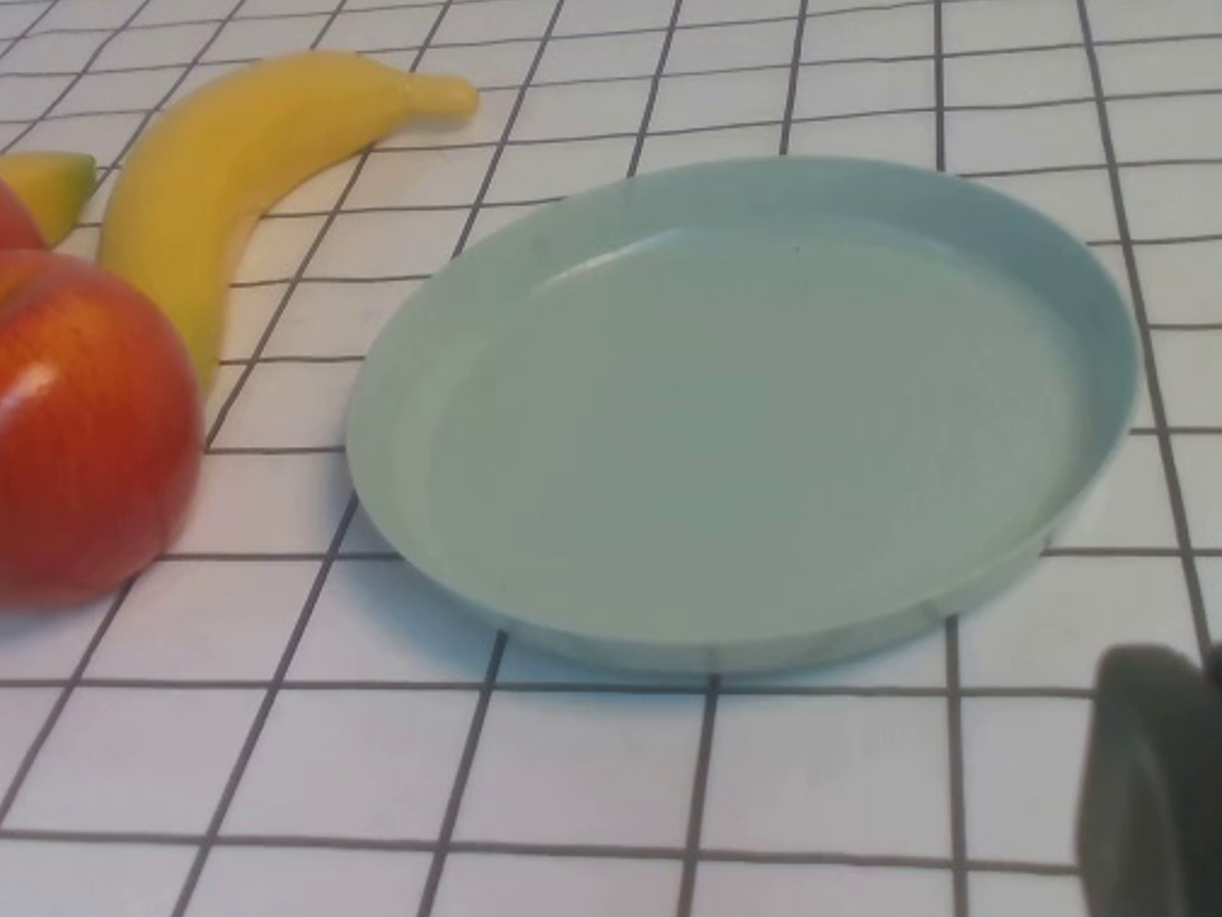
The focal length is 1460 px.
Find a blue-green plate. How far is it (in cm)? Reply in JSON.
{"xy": [751, 407], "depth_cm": 37.0}
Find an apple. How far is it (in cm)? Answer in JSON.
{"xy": [30, 417], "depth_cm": 30.6}
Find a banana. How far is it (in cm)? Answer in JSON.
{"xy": [240, 151], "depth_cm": 45.0}
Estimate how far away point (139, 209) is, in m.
0.414
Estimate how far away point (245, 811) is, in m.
0.298
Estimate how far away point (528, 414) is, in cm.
38.0
